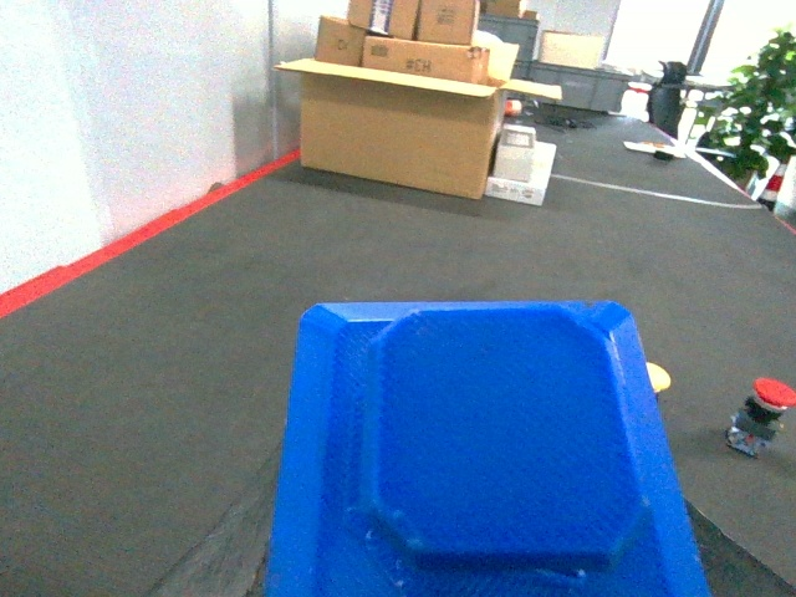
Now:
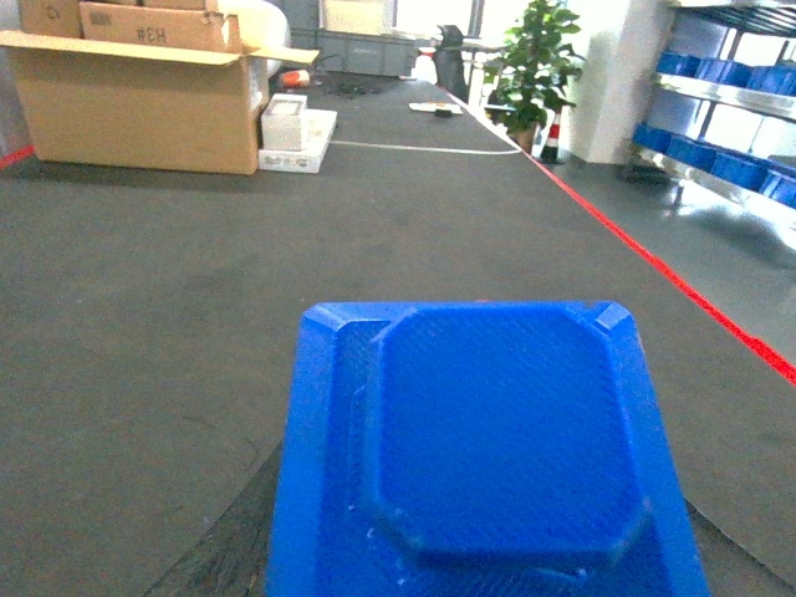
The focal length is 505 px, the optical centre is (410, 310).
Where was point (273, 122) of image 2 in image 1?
[506, 152]
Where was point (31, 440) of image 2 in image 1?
hidden
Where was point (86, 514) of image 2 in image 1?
hidden
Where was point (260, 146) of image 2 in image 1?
[490, 173]
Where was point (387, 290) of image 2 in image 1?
hidden
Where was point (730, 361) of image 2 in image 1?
out of view
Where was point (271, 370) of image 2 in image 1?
hidden
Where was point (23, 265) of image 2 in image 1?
[297, 259]
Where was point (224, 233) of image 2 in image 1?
[460, 254]
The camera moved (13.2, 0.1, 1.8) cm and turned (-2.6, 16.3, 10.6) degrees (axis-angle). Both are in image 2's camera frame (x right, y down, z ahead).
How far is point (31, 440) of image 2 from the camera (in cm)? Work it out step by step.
Match in image 1: hidden, so can't triangulate
Depth ≈ 44.7 cm
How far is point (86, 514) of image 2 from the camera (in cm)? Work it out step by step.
Match in image 1: hidden, so can't triangulate
Depth ≈ 39.2 cm
